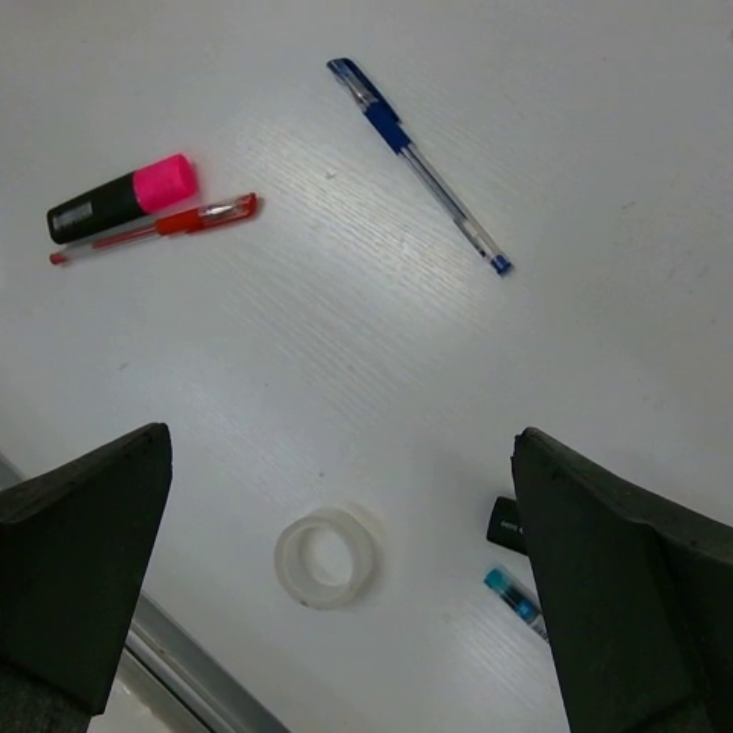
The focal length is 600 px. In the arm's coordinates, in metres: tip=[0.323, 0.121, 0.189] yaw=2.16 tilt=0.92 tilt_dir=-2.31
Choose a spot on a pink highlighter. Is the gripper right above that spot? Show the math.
Pink highlighter: at (124, 199)
Going straight down, the gripper lands at: (452, 402)
Offset right in the image ≈ -0.193 m
Offset up in the image ≈ 0.117 m
Image right, in the arm's axes = (cos(yaw), sin(yaw)) = (cos(2.16), sin(2.16)) = (-0.556, 0.831)
Image up, in the arm's axes = (-sin(yaw), cos(yaw)) = (-0.831, -0.556)
Move = offset right * image right + offset up * image up = -0.193 * (-0.556, 0.831) + 0.117 * (-0.831, -0.556) = (0.010, -0.225) m
Target = tip + move = (0.323, 0.121) + (0.010, -0.225) = (0.333, -0.104) m
Distance to move = sqrt(0.010^2 + (-0.225)^2) = 0.225 m
Lined up (within 0.02 m)? 0.225 >= 0.02, so no
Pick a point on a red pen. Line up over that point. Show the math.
Red pen: at (153, 229)
Going straight down, the gripper lands at: (452, 402)
Offset right in the image ≈ -0.179 m
Offset up in the image ≈ 0.101 m
Image right, in the arm's axes = (cos(yaw), sin(yaw)) = (cos(2.16), sin(2.16)) = (-0.556, 0.831)
Image up, in the arm's axes = (-sin(yaw), cos(yaw)) = (-0.831, -0.556)
Move = offset right * image right + offset up * image up = -0.179 * (-0.556, 0.831) + 0.101 * (-0.831, -0.556) = (0.016, -0.205) m
Target = tip + move = (0.323, 0.121) + (0.016, -0.205) = (0.339, -0.084) m
Distance to move = sqrt(0.016^2 + (-0.205)^2) = 0.206 m
Lined up before the move (within 0.02 m)? 0.206 >= 0.02, so no
